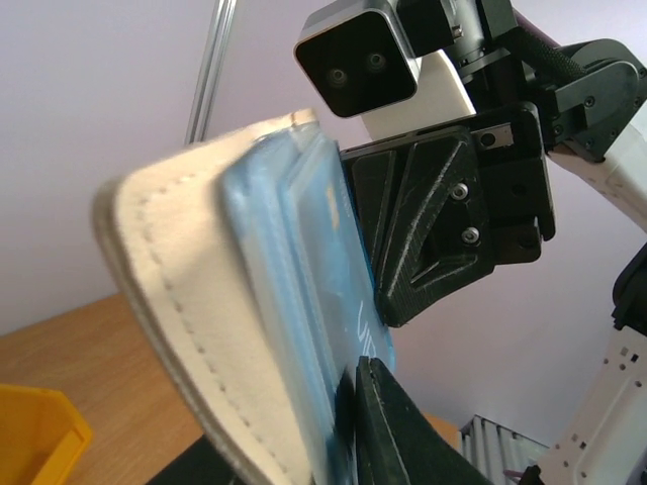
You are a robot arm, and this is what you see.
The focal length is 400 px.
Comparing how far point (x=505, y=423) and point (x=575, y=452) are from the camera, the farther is point (x=505, y=423).
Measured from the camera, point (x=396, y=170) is 16.9 centimeters away.
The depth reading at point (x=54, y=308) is 66.9 centimeters.
